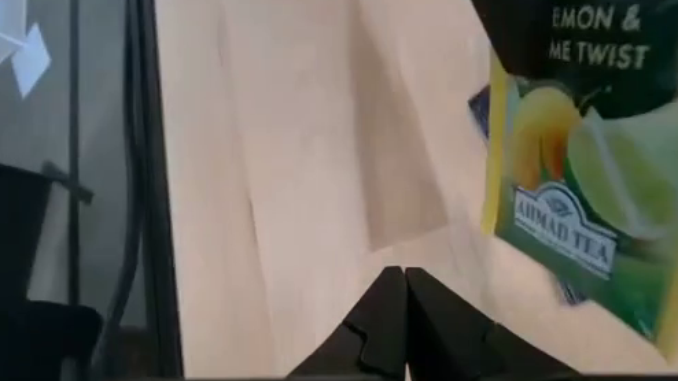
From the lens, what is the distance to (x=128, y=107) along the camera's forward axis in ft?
0.872

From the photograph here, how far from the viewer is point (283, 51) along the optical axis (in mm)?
209

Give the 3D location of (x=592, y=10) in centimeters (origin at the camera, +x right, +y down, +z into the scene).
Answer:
(4.9, -3.5, 8.3)

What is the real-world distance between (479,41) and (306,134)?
7.7 centimetres

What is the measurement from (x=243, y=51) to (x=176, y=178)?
0.072 metres

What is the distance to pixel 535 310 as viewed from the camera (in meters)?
0.126

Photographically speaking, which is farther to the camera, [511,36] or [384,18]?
[384,18]

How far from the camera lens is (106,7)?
31.1 cm

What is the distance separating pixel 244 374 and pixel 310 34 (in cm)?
14.7

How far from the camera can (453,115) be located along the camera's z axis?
15.6 cm

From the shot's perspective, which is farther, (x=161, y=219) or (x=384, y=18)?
(x=161, y=219)

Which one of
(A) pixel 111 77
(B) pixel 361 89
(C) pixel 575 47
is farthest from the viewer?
(A) pixel 111 77

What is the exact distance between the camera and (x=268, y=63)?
21.3 centimetres

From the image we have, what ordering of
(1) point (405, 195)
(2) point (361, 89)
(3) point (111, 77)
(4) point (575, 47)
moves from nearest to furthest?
(4) point (575, 47), (1) point (405, 195), (2) point (361, 89), (3) point (111, 77)

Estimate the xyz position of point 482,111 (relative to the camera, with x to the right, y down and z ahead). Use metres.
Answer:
(0.049, -0.027, 0.150)

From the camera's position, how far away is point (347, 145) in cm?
17.7

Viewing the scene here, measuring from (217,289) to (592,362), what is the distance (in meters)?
0.146

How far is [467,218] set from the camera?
144 mm

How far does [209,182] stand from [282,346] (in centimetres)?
8.7

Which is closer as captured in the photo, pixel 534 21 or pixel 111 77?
pixel 534 21

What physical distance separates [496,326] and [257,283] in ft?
0.425

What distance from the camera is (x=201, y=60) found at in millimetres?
241

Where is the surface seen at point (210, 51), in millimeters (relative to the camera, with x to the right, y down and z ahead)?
(-66, -72, 239)
